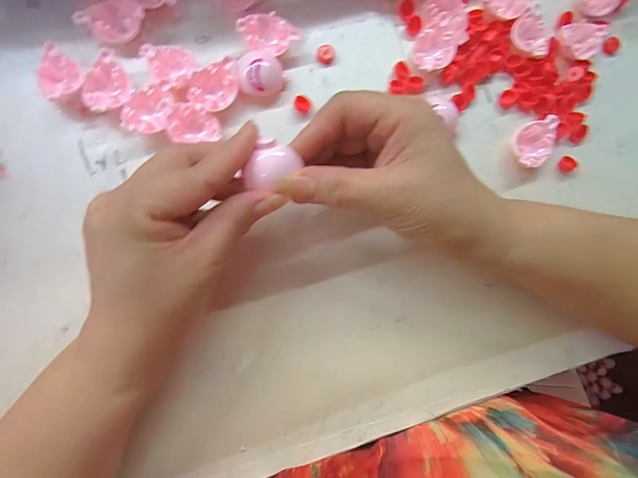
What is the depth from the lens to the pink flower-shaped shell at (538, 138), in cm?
23.9
